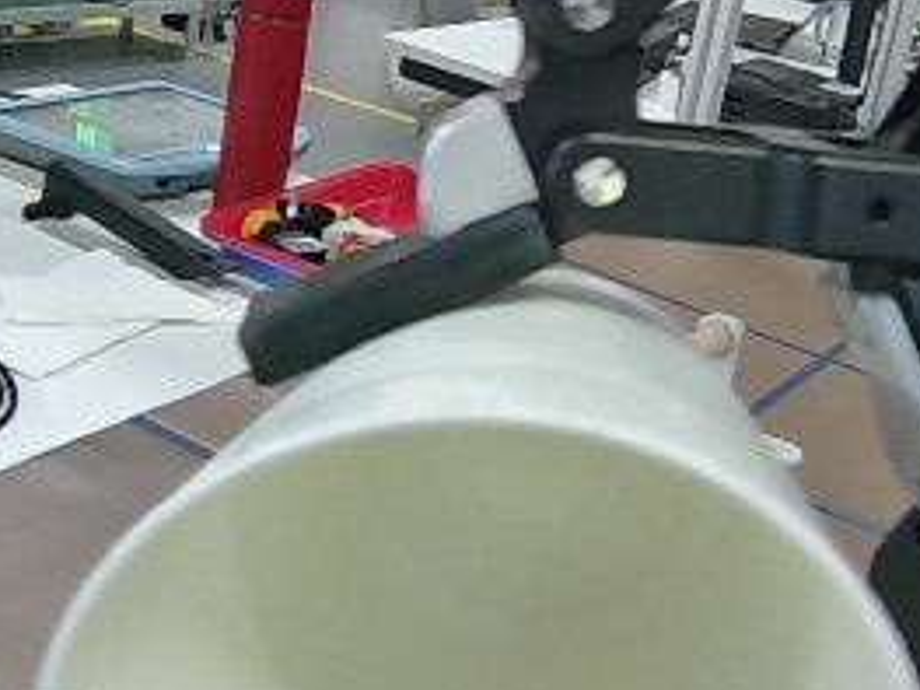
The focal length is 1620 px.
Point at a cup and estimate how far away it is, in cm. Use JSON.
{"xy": [487, 677], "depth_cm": 20.2}
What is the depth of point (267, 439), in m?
0.15
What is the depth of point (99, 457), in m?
0.85
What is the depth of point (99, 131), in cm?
152.4
